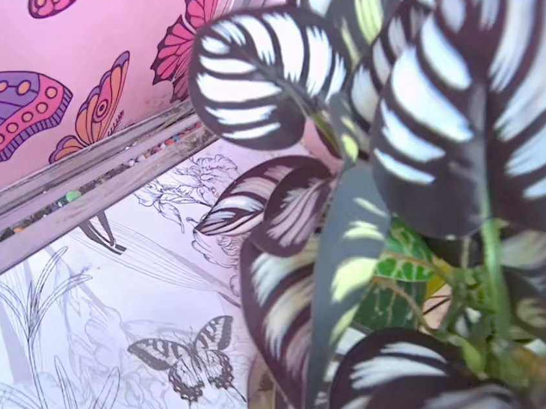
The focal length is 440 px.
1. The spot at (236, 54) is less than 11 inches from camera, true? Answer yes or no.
yes
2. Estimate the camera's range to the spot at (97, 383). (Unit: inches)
10.6
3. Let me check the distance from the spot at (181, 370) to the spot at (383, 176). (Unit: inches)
9.8
